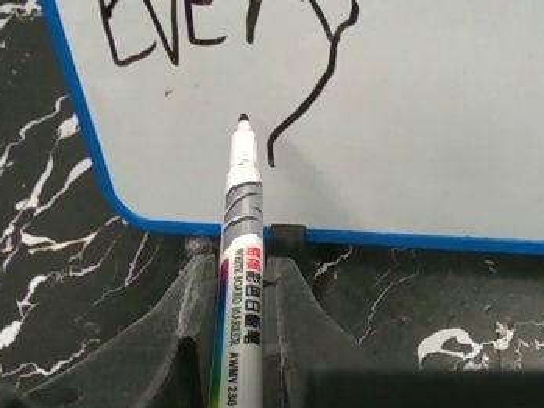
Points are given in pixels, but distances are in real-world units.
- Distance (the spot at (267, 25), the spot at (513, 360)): 14.5 cm
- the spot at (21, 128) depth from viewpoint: 36.1 cm
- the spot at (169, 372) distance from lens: 8.2 cm
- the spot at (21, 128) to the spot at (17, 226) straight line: 5.8 cm
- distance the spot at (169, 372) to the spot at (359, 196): 16.8 cm
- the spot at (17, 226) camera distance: 33.5 cm
